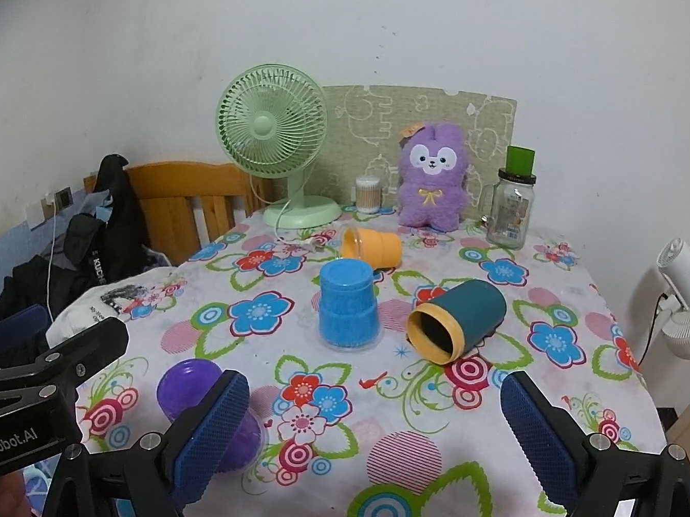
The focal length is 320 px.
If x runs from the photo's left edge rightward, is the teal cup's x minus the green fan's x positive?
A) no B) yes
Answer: B
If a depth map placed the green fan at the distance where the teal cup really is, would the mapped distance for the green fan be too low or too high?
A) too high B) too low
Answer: B
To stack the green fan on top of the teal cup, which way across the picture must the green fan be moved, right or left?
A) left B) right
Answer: B
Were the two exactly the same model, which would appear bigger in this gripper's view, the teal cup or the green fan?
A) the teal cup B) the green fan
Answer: A
